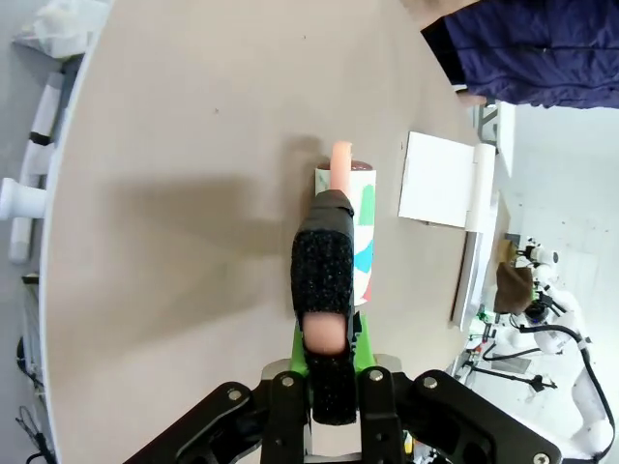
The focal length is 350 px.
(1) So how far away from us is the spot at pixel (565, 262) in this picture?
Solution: Looks like 286.4 centimetres.
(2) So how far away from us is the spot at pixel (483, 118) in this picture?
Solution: Looks like 129.2 centimetres.
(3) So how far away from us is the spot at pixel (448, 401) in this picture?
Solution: Looks like 8.9 centimetres.
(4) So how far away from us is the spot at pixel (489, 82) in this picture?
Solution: Looks like 57.0 centimetres.
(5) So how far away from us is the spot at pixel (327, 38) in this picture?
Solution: Looks like 23.6 centimetres.
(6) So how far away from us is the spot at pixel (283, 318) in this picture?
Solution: Looks like 25.5 centimetres.
